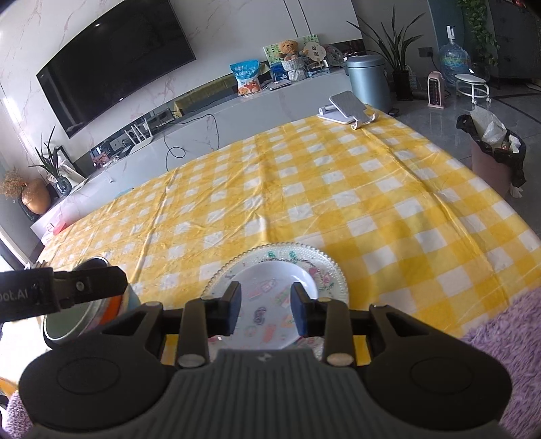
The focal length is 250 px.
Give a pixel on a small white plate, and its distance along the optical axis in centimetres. (270, 303), 22.1cm
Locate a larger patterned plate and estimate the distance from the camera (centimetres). (329, 275), 22.2cm
